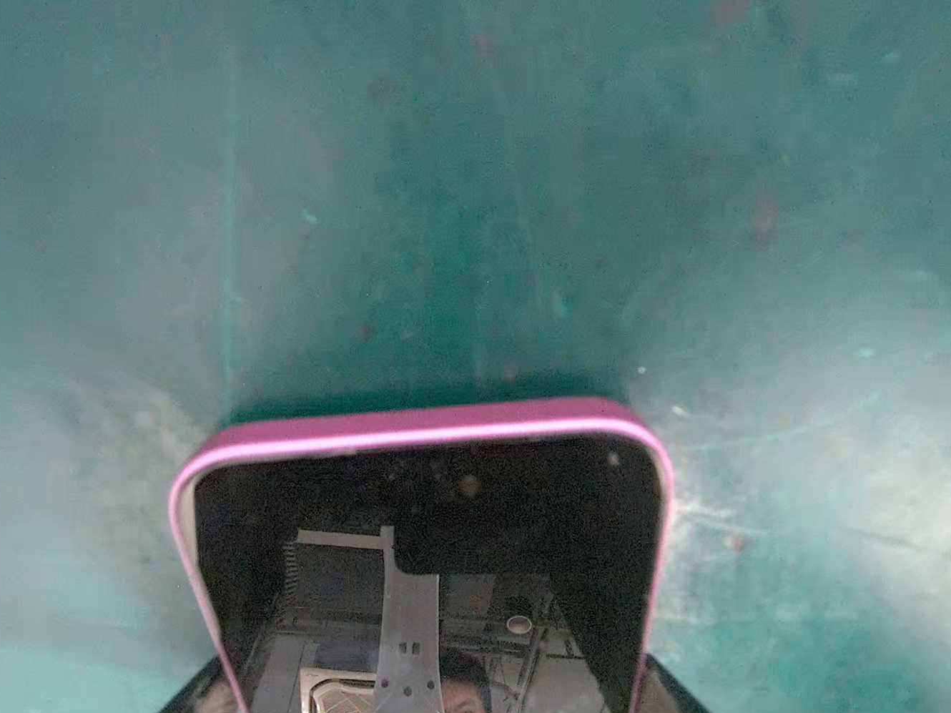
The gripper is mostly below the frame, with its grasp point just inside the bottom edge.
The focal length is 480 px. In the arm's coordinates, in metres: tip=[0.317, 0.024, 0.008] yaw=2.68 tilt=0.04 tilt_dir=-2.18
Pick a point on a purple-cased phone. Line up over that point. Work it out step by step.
Purple-cased phone: pixel (543, 418)
Going straight down, the gripper lands at: (422, 689)
Gap right in the picture: about 0.016 m
Gap up in the picture: about 0.059 m
Picture right, in the arm's axes = (cos(yaw), sin(yaw)) = (cos(2.68), sin(2.68)) = (-0.895, 0.445)
Picture up, in the arm's axes = (-sin(yaw), cos(yaw)) = (-0.445, -0.895)
Move = gap right * picture right + gap up * picture up = 0.016 * (-0.895, 0.445) + 0.059 * (-0.445, -0.895) = (-0.041, -0.046) m
Target = tip + move = (0.317, 0.024) + (-0.041, -0.046) = (0.276, -0.022) m
Length of the move = sqrt((-0.041)^2 + (-0.046)^2) = 0.062 m
Already lined up (within 0.02 m)? 0.062 >= 0.02, so no
